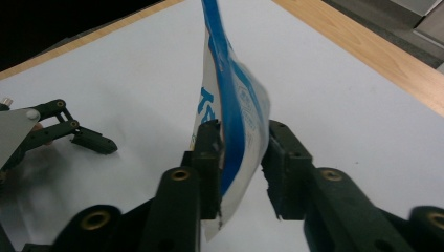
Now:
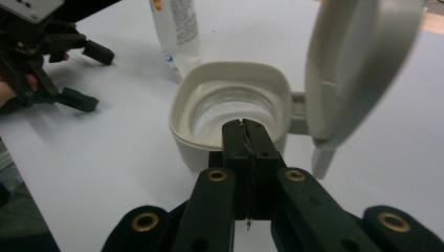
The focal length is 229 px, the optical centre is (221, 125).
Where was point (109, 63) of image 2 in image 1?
[109, 153]
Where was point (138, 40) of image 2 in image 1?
[154, 111]
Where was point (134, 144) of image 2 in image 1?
out of view
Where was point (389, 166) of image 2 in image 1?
out of view
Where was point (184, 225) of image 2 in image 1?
on the gripper
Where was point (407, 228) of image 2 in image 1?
on the gripper
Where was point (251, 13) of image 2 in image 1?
[316, 96]
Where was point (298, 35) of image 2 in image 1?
[381, 162]
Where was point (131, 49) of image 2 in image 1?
[142, 129]
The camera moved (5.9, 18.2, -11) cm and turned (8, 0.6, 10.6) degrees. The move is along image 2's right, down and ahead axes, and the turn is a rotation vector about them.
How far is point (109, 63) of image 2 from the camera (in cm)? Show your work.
Same point in image 1: (109, 153)
Lens distortion: small
With the camera's turn undone = (109, 153) rotated by (-8, -0.6, -10.6) degrees = (113, 208)
Shift in y = 208 − 63 = 145 px
Pixels from centre = 208 − 125 = 83 px
Depth = (focal length × move down − pixels from centre × move ahead) / shift = (229 × 18.2 − 83 × (-11)) / 145 = (4167.8 − (-913)) / 145 = 5080.8 / 145 = 35.0 cm
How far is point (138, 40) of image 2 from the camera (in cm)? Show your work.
Same point in image 1: (154, 111)
Lens distortion: small
With the camera's turn undone = (154, 111) rotated by (-8, -0.6, -10.6) degrees = (153, 156)
Shift in y = 156 − 40 = 116 px
Pixels from centre = 156 − 125 = 31 px
Depth = (focal length × move down − pixels from centre × move ahead) / shift = (229 × 18.2 − 31 × (-11)) / 116 = (4167.8 − (-341)) / 116 = 4508.8 / 116 = 38.9 cm
